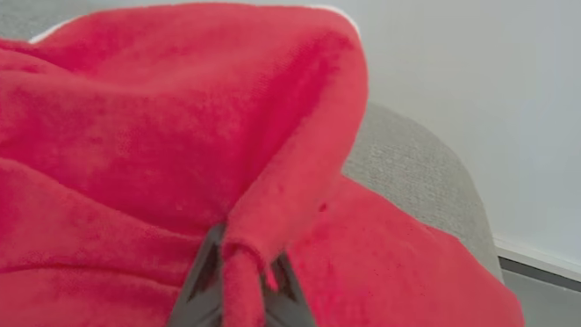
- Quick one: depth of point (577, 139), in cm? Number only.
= 46.7
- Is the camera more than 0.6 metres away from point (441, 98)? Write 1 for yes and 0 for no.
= 0
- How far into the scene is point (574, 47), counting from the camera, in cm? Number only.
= 39.6
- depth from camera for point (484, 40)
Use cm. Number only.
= 39.9
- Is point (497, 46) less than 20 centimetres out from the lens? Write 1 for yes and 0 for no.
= 0
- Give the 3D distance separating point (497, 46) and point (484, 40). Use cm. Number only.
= 1.3
